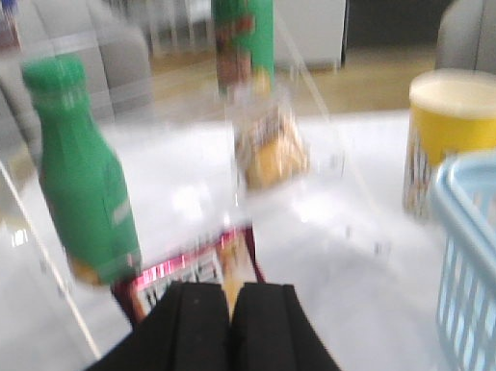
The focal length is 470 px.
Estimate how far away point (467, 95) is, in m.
0.593
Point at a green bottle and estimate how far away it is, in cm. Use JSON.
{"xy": [81, 175], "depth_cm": 36.0}
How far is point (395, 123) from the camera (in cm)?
89.1
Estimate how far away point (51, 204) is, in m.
0.378
